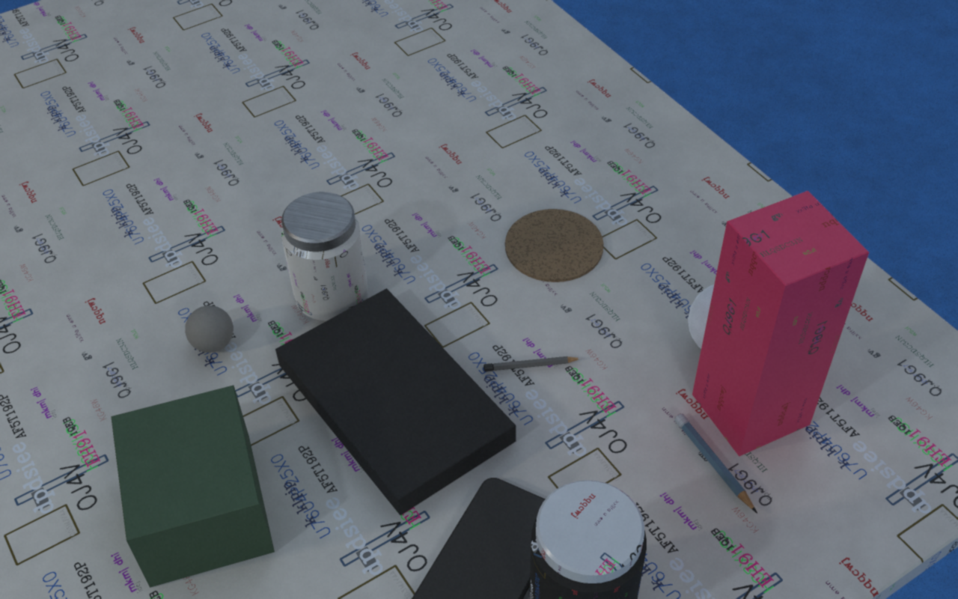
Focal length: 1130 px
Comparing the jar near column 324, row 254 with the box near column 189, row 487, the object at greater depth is the jar.
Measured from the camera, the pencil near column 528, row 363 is 101.5cm away.
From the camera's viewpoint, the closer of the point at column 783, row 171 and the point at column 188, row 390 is the point at column 188, row 390.
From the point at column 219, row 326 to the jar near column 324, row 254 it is 11.7cm.
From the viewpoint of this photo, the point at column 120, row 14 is 139.7cm away.
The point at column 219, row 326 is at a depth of 101.3cm.
